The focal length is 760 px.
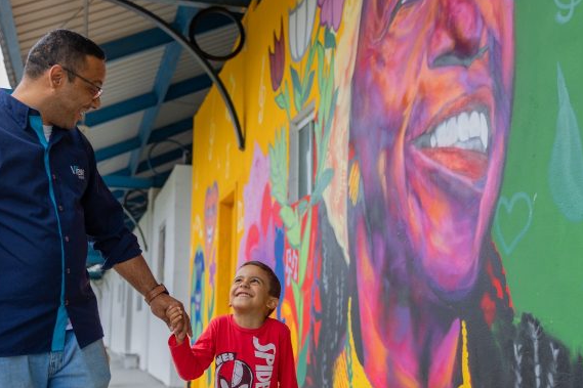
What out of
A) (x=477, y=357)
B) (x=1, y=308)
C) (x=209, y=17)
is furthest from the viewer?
(x=209, y=17)

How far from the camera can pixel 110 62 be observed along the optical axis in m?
8.78

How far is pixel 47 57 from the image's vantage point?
8.09ft

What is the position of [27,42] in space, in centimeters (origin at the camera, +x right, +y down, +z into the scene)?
(-273, -157, 780)

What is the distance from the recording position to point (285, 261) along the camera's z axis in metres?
5.31

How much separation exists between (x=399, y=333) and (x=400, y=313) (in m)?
0.08

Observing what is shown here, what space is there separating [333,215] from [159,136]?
31.9 ft

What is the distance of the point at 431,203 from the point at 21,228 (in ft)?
5.01

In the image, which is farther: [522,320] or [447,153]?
[447,153]

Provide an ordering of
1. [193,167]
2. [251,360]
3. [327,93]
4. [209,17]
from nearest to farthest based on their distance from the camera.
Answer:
[251,360], [327,93], [209,17], [193,167]

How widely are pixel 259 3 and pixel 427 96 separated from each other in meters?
3.78

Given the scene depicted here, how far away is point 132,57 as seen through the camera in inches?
365

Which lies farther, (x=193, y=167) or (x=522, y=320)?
(x=193, y=167)

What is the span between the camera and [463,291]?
268 cm

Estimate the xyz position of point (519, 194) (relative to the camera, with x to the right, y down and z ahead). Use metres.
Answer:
(0.70, 0.00, 2.34)

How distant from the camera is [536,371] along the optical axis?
2217 mm

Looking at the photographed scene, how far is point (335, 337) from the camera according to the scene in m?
4.13

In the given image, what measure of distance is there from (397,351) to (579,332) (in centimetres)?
129

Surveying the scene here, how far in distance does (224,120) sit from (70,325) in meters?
5.86

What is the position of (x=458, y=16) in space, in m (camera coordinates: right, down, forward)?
(0.62, -0.66, 2.85)

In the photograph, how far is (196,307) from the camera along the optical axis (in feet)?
31.3

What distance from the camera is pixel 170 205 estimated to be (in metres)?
12.3

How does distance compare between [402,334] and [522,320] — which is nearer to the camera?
[522,320]
